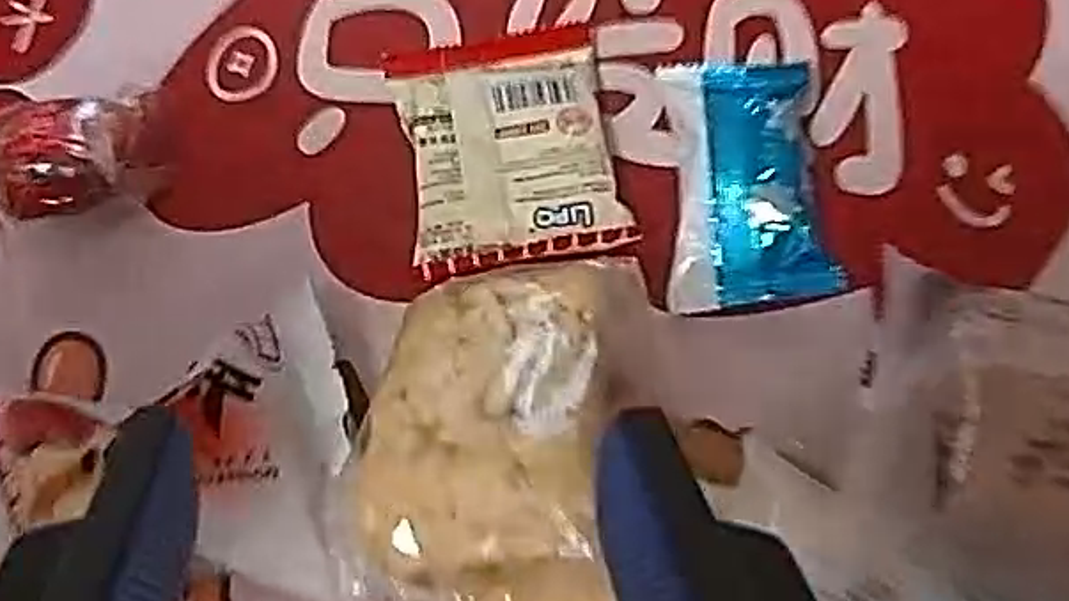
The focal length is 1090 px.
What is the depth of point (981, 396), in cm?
23.0
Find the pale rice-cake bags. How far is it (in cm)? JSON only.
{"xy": [483, 493], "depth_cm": 24.4}
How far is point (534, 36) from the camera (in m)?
0.355
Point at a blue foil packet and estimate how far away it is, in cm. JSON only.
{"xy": [756, 210], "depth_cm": 30.4}
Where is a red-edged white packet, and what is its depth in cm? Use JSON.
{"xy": [506, 162], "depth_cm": 32.9}
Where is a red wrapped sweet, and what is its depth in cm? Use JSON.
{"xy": [36, 162], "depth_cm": 33.8}
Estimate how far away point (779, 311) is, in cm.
30.6
